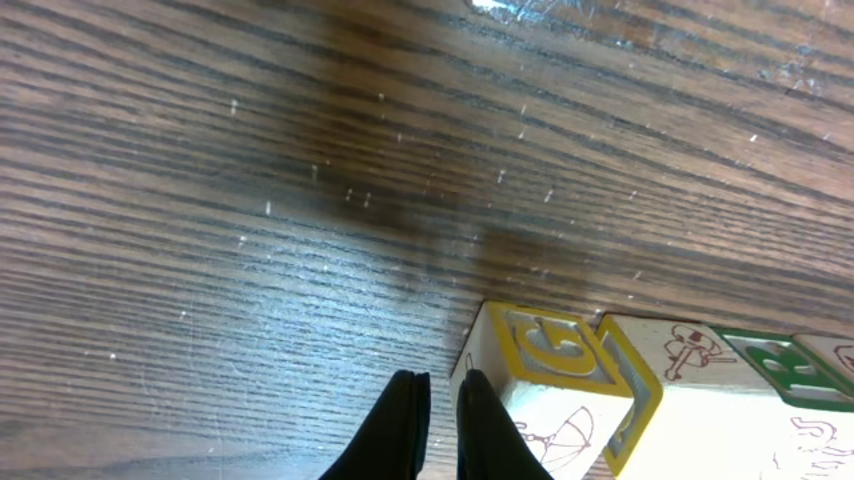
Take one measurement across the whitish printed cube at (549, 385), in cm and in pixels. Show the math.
Real size ≈ 4.0 cm
Edges: (471, 330), (613, 430)
Size in pixels = √((613 - 471)² + (430 - 330)²) = 174 px
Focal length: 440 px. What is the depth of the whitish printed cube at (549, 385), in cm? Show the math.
Distance = focal length × real size / size in pixels = 440 × 4.0 / 174 = 10.1 cm
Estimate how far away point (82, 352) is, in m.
0.11
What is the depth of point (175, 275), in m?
0.10
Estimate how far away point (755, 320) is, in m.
0.12
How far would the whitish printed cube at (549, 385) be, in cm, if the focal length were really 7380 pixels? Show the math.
Distance = focal length × real size / size in pixels = 7380 × 4.0 / 174 = 169.7 cm
